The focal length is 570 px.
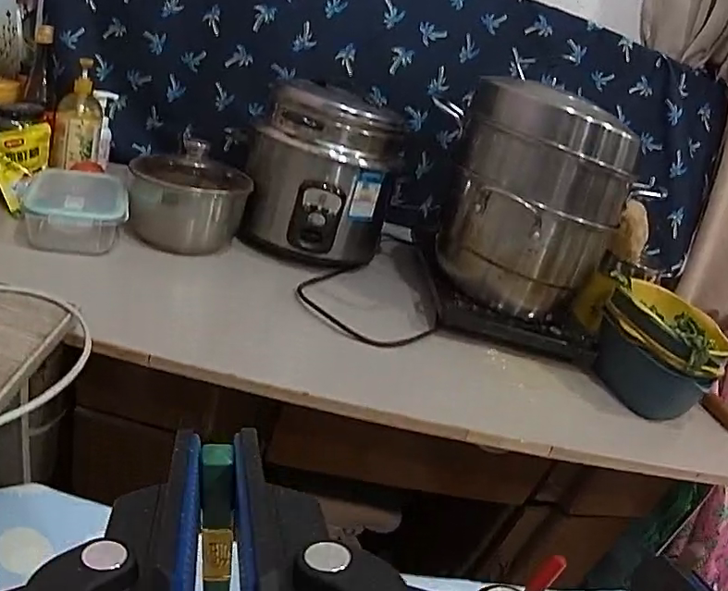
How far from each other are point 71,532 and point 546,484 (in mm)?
713

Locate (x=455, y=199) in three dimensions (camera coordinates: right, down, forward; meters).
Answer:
(0.142, -0.143, 0.850)

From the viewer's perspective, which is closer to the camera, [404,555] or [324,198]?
[324,198]

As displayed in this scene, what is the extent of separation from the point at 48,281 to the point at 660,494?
1.022m

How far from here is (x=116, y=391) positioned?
705 mm

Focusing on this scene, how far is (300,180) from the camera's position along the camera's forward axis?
818mm

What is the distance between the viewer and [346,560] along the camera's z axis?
0.076 metres

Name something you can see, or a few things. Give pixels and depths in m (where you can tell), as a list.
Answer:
- green chopstick (215, 585)
- grey worktop (308, 336): 0.698 m

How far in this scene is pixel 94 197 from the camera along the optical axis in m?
0.724

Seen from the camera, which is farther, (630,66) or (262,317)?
(630,66)

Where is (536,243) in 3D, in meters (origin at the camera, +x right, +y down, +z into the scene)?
(0.246, -0.071, 0.779)

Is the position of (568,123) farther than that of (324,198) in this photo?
No

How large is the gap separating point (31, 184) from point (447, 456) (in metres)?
0.705

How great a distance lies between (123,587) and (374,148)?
0.820 m

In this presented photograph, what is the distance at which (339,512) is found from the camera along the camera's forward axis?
1.117m

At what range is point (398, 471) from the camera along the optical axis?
77.5 cm

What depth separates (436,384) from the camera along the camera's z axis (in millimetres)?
692

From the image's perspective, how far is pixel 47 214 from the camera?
642 mm
